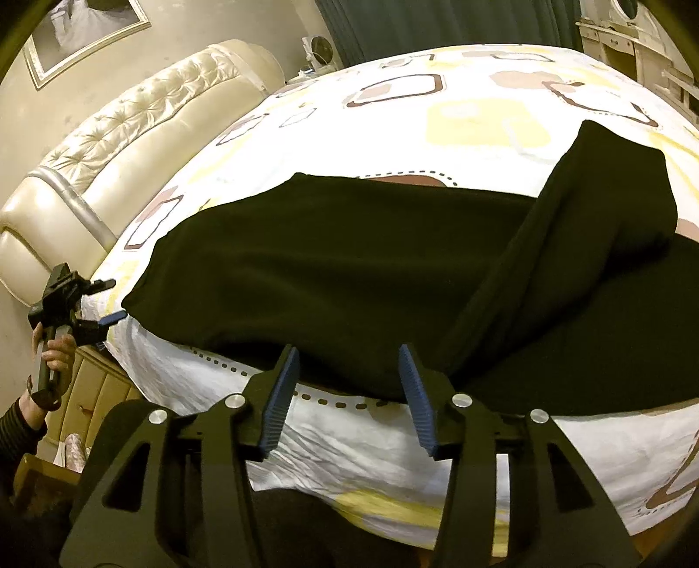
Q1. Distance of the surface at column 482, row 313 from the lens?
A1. 13.5 cm

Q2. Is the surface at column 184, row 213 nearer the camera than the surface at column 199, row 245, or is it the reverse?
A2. The surface at column 199, row 245

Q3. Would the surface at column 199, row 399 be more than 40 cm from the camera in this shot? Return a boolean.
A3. False

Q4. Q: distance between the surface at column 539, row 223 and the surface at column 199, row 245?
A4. 36.2 cm

